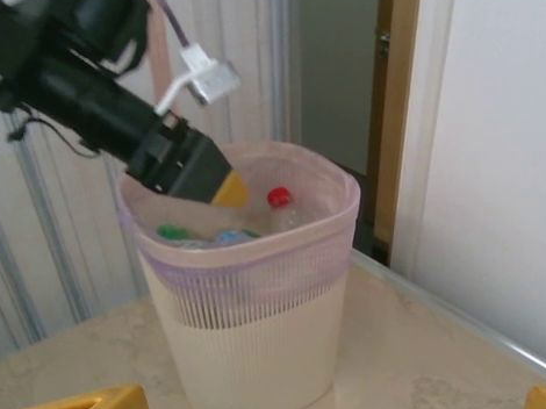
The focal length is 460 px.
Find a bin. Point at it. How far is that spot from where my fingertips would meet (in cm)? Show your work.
Where the fingertips would meet: at (335, 406), depth: about 9.4 cm
Bin: at (250, 310), depth: about 46.6 cm
Forward = object depth - fingertip depth = 46.6 - 9.4 = 37.2 cm
Right of the fingertips: about -8.4 cm
Down from the fingertips: about 3.7 cm
Distance = sqrt(forward^2 + right^2 + down^2) = sqrt(37.2^2 + (-8.4)^2 + 3.7^2) = 38.3 cm
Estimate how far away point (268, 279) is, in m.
0.451
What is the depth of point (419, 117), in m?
0.810
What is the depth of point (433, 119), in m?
0.791
